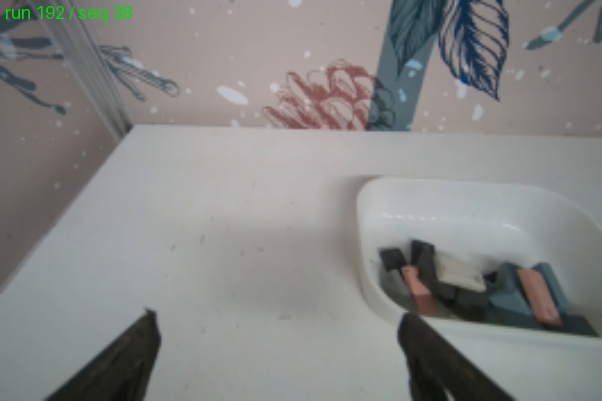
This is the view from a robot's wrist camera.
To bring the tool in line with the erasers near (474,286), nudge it right.
